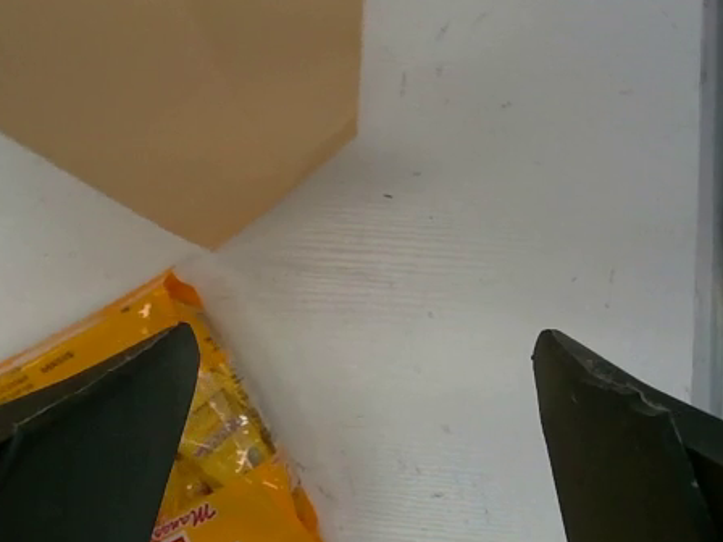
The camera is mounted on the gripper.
Along the direction of approach, how far does the metal rail at x=722, y=134 lie ahead of the tips in cm?
Answer: Still 24.2cm.
Estimate how far the metal rail at x=722, y=134 sits to the left or right of the gripper tips. In cm, please.
Answer: Something like 21.6cm right.
